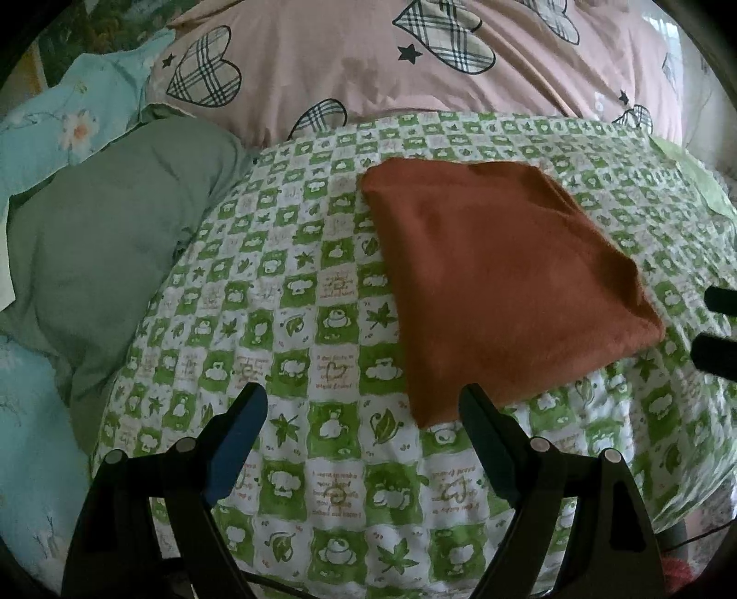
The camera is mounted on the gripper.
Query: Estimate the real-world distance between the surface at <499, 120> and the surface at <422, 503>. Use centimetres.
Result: 61
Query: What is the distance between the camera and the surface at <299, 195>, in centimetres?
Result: 39
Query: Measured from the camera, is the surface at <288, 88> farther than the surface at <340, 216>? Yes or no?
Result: Yes.
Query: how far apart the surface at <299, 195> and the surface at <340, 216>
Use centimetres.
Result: 9
